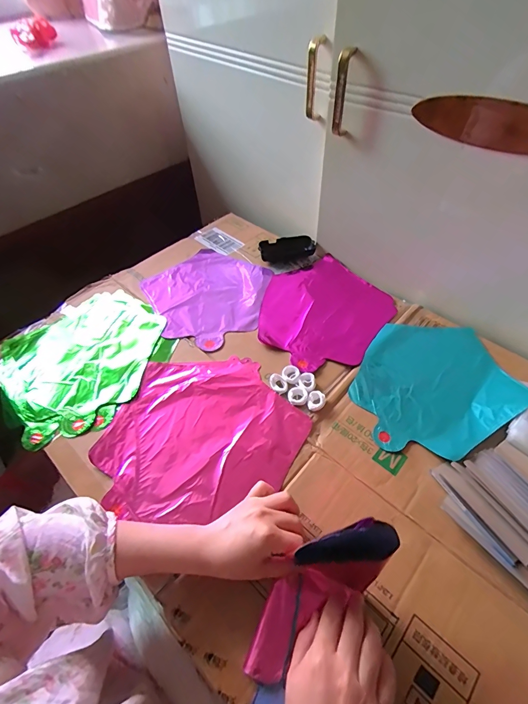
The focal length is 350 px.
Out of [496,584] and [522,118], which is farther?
[522,118]

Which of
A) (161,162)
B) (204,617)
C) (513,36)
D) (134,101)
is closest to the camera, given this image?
(204,617)

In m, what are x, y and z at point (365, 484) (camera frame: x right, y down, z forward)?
(0.125, 0.163, 0.430)

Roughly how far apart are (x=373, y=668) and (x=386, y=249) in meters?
0.585

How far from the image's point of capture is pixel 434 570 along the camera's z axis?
0.370 metres

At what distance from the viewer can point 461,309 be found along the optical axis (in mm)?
625

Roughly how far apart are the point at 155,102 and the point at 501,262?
106.5 centimetres

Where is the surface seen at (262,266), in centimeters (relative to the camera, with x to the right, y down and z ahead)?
(-0.3, -17.4, 71.0)

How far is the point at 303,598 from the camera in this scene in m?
0.364

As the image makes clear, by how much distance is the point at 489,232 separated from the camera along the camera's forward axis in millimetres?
606

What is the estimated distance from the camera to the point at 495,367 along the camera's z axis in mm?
530

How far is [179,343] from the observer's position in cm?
57.8

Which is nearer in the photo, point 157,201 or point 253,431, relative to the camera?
point 253,431

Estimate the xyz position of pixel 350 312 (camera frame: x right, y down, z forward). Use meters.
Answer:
(0.153, -0.069, 0.616)

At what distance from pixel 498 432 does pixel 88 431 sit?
0.553 m

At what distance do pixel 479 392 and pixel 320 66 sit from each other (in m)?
0.547

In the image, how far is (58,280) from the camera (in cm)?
108.6

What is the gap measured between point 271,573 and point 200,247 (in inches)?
24.44

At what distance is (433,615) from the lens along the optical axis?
1.144ft

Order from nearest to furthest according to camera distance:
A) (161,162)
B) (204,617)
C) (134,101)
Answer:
(204,617) < (134,101) < (161,162)

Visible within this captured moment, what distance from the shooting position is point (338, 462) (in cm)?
44.8

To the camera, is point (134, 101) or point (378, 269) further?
point (134, 101)

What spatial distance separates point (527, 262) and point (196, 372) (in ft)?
1.924
